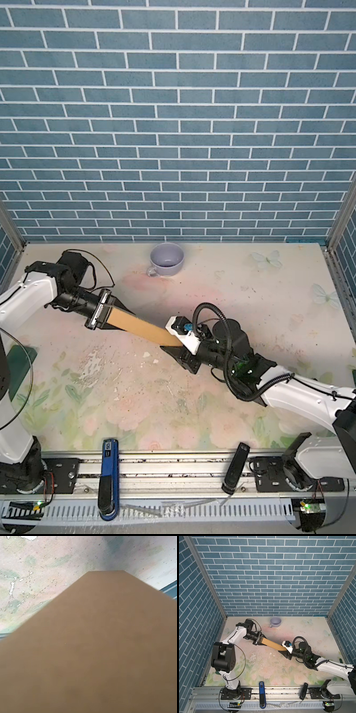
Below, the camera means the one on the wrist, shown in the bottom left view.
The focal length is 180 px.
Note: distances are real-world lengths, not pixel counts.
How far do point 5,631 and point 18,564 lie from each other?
21.3 centimetres

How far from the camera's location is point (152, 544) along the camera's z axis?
310 millimetres

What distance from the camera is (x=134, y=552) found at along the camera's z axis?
309 millimetres

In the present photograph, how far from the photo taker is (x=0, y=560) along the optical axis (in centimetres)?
19.9

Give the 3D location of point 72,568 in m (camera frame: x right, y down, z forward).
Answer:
(-0.023, -0.079, 0.272)

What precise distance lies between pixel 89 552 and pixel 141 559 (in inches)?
5.68

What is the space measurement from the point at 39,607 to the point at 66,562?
0.130 meters

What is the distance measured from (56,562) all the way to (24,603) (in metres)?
0.106

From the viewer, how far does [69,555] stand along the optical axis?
0.239 metres

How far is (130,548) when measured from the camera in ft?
0.957

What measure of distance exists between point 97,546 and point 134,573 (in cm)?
18.0

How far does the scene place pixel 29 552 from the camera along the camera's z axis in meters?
0.204

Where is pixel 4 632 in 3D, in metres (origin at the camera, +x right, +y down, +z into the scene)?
(-0.172, 0.014, 0.390)

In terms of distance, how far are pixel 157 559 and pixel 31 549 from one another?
0.948 feet

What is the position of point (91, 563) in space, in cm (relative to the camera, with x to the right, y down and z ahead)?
(0.6, -8.9, 28.3)

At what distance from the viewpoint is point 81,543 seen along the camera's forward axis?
0.227 meters

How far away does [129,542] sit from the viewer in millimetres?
271

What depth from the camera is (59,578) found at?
0.929 ft
